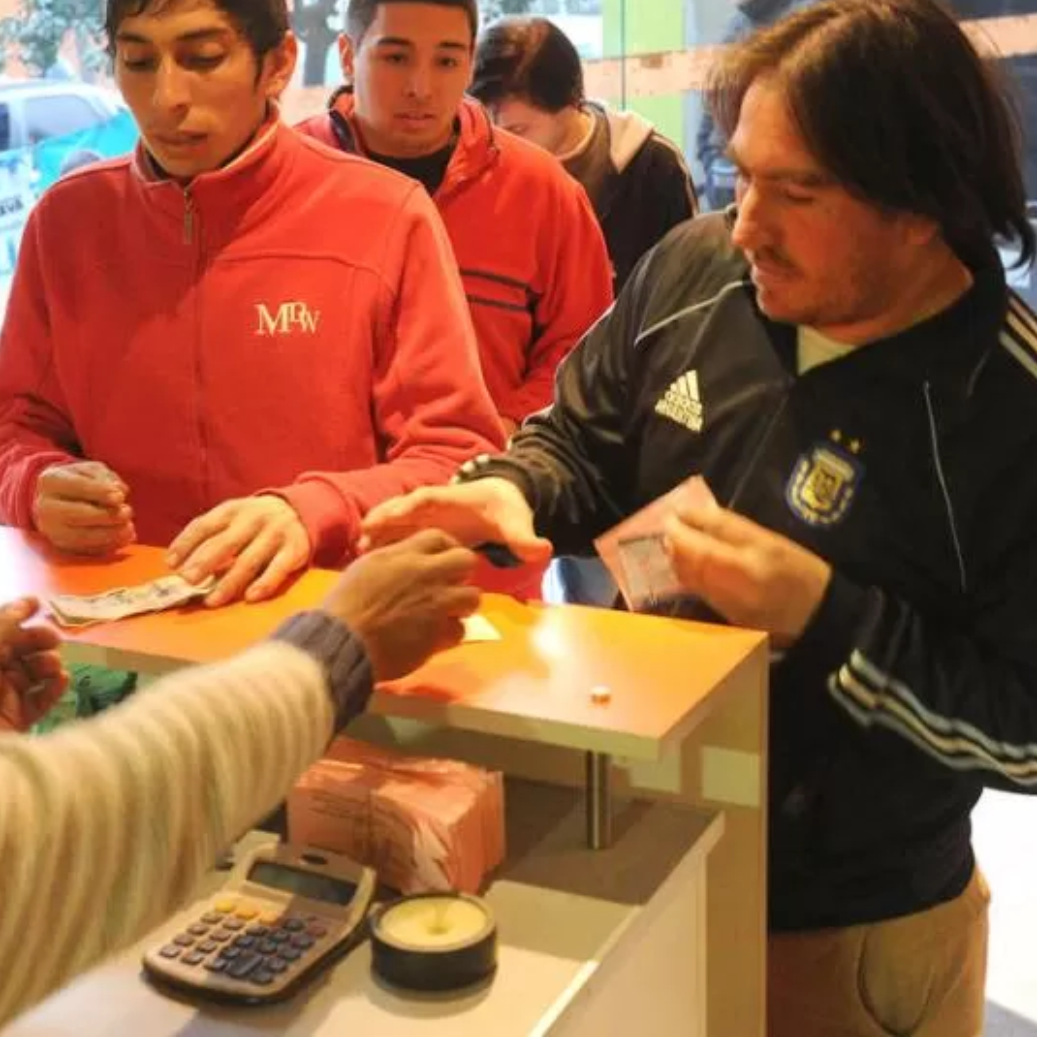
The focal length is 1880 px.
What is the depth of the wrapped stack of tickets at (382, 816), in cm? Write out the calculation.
Opposite edges: (285, 804), (506, 849)
Real size: about 19.3 cm
Size in the image = sqrt((506 - 285)^2 + (849 - 804)^2) = 226 px
Distance from the camera = focal length * real size / size in the image = 1880 * 19.3 / 226 = 160.5 cm
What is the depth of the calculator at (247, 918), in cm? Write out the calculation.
Opposite edges: (194, 998), (345, 858)
Real size: about 16.6 cm
Size in the image = sqrt((345 - 194)^2 + (998 - 858)^2) = 206 px
Distance from the camera = focal length * real size / size in the image = 1880 * 16.6 / 206 = 151.5 cm
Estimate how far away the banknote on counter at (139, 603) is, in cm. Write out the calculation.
Opposite edges: (50, 615), (211, 585)
Real size: about 15.2 cm
Size in the image = sqrt((211 - 50)^2 + (615 - 585)^2) = 164 px
Distance from the camera = focal length * real size / size in the image = 1880 * 15.2 / 164 = 174.2 cm
